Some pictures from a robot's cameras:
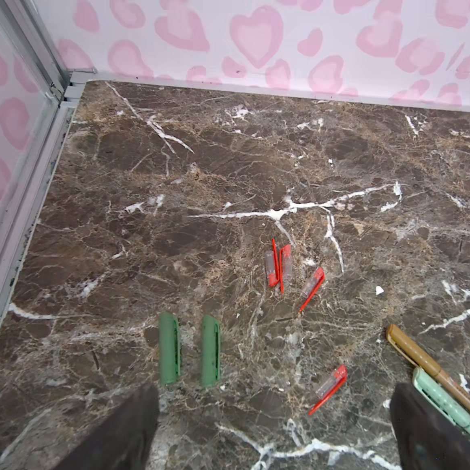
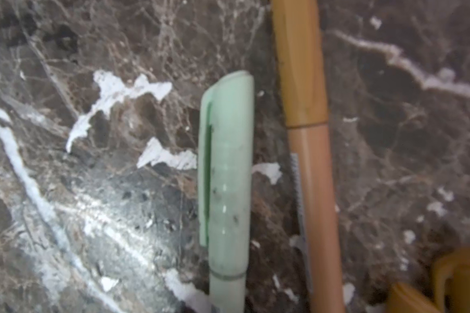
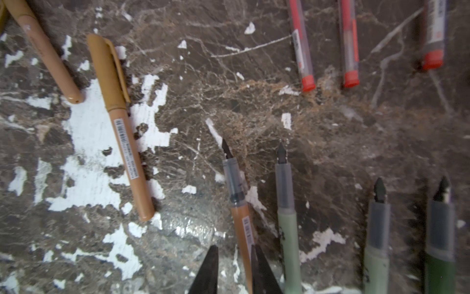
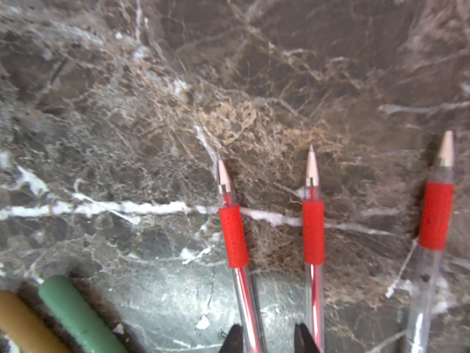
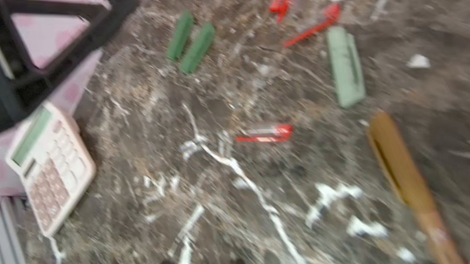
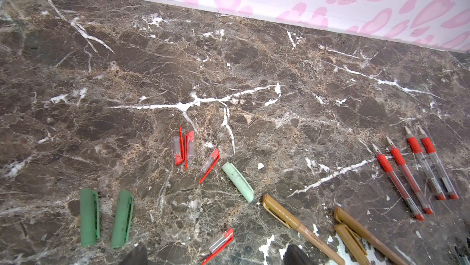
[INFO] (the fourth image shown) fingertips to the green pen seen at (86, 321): 10cm to the left, 3cm down, 2cm forward.
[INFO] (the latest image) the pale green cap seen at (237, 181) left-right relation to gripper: Right.
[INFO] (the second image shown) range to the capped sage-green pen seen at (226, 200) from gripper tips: 4cm.
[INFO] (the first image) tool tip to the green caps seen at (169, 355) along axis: 11cm.
